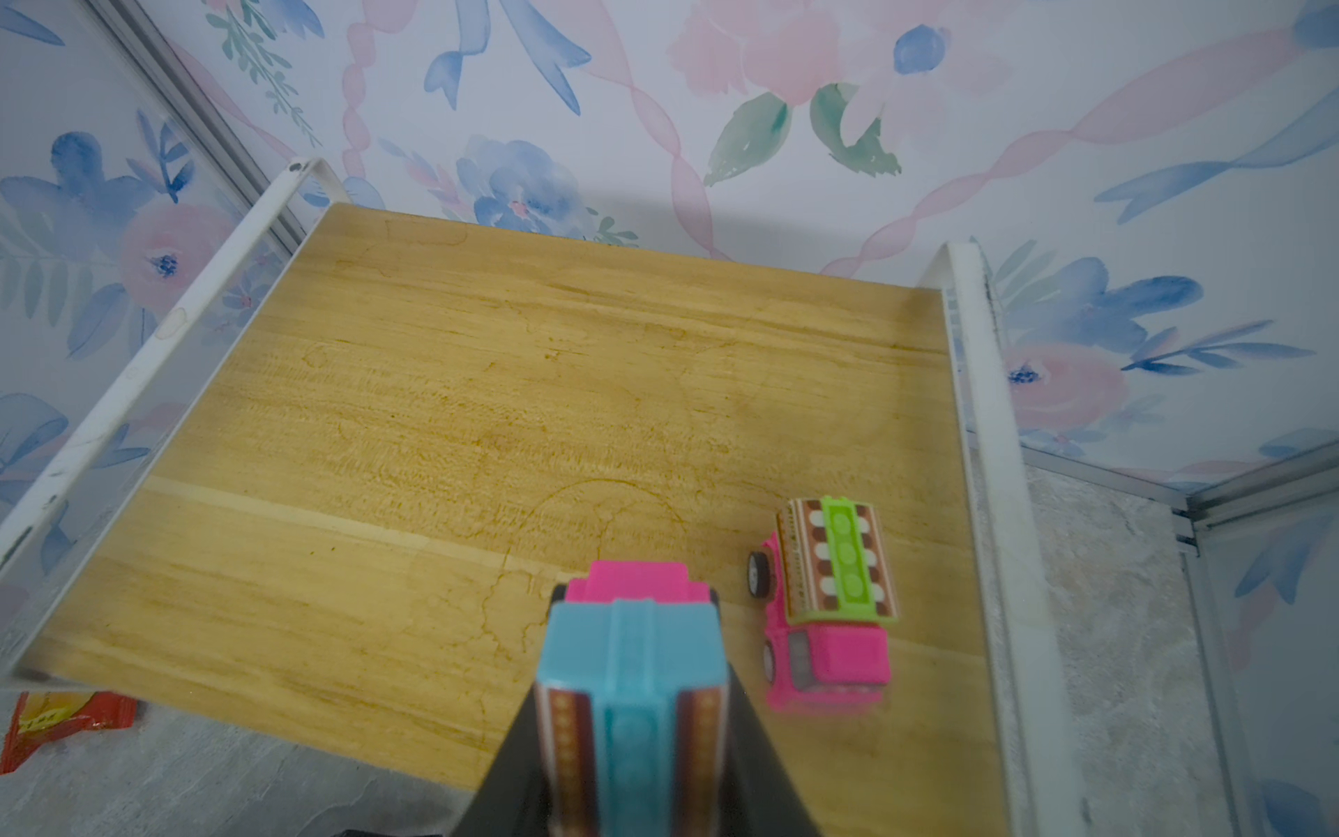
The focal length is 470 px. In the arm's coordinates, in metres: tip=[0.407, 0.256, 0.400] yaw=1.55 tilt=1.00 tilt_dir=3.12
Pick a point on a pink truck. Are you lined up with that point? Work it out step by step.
Pink truck: pixel (820, 577)
Going straight down, the gripper lands at: (628, 684)
Error right in the picture ≈ 0.050 m
Error up in the picture ≈ 0.022 m
Picture right, in the arm's axes = (cos(yaw), sin(yaw)) = (cos(1.55), sin(1.55)) = (0.021, 1.000)
Picture up, in the arm's axes = (-sin(yaw), cos(yaw)) = (-1.000, 0.021)
Move = error right · picture right + error up · picture up = 0.050 · (0.021, 1.000) + 0.022 · (-1.000, 0.021) = (-0.021, 0.050) m
New position = tip + move = (0.407, 0.256) + (-0.021, 0.050) = (0.386, 0.306) m
Length of the move = √((-0.021)² + 0.050²) = 0.054 m
Lined up (within 0.02 m)? 0.054 ≥ 0.02, so no
